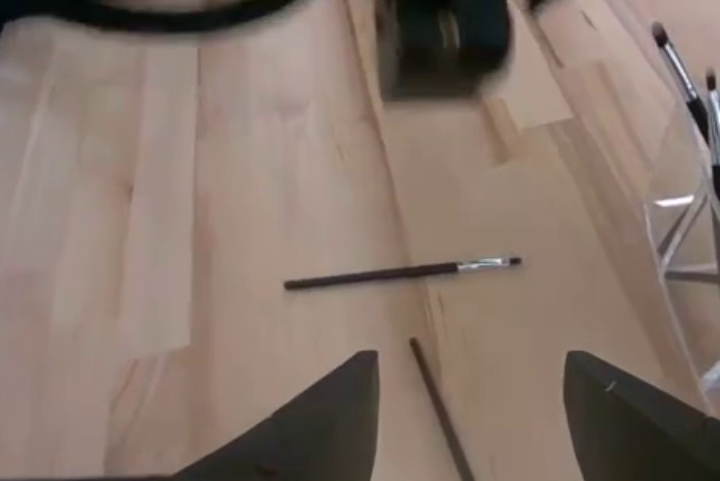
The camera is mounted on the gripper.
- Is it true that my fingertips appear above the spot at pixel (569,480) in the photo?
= yes
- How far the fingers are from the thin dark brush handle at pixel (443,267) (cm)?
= 20.2
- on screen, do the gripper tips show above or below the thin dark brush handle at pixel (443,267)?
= below
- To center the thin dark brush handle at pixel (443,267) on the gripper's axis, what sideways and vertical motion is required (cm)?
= 0.1 to the left, 4.3 down
